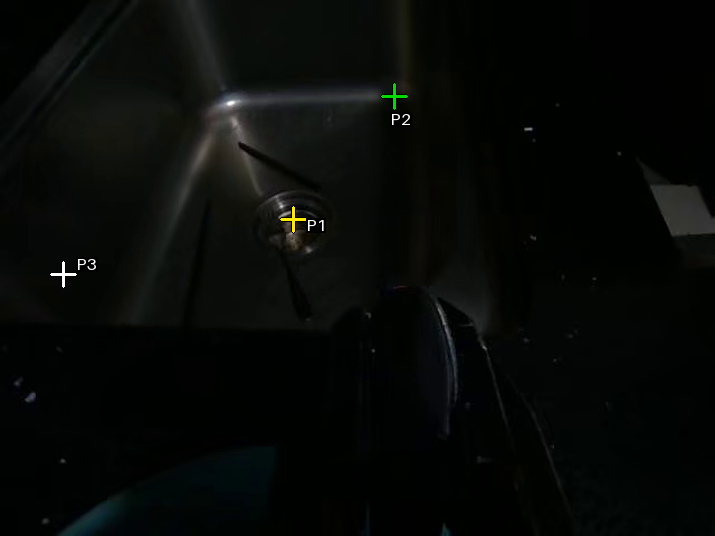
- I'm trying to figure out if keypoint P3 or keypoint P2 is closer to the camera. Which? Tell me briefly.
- Keypoint P3, by the look of it.
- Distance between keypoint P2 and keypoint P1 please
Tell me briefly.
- It comes to 9.2 in.
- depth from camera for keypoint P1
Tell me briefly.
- Depth: 22.2 in.
